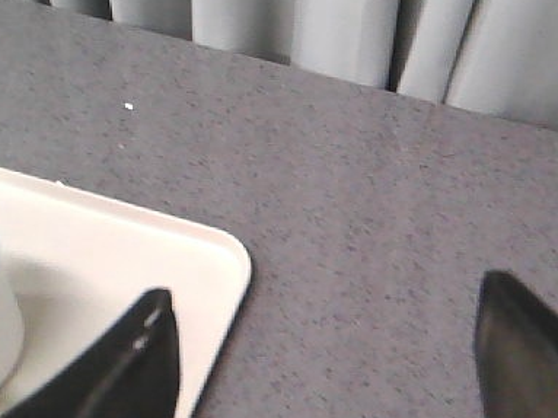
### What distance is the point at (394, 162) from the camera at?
56.8cm

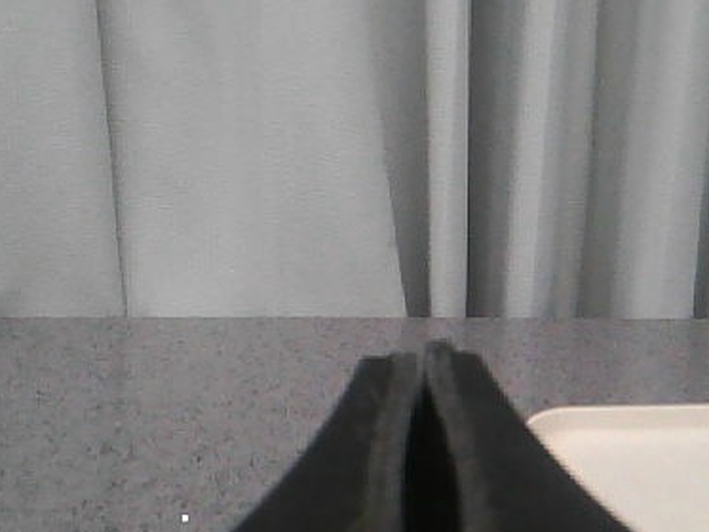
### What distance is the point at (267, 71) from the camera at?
60.9cm

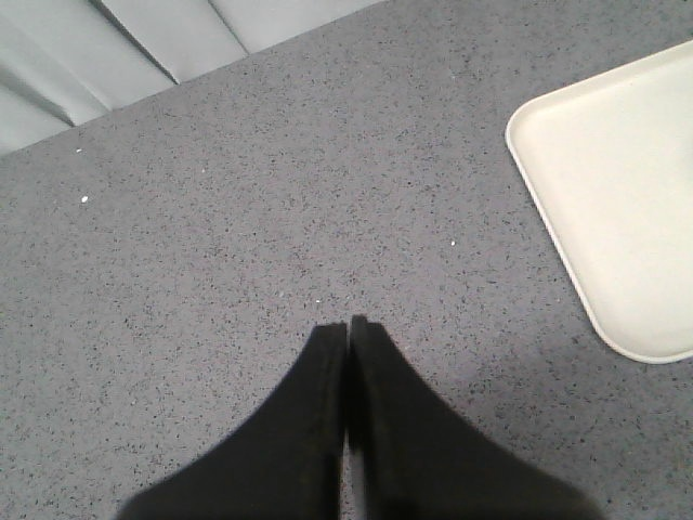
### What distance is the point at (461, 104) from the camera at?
46.7cm

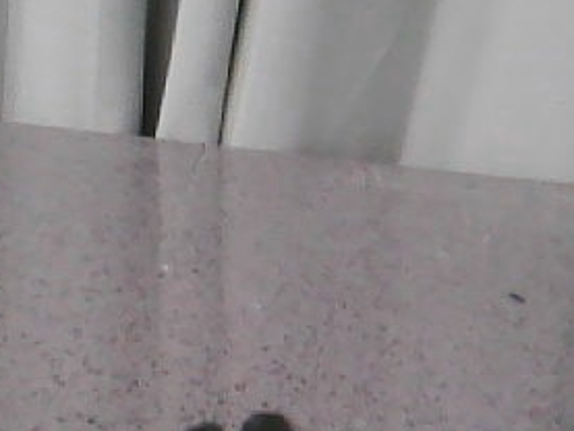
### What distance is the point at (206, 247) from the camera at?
49.2cm

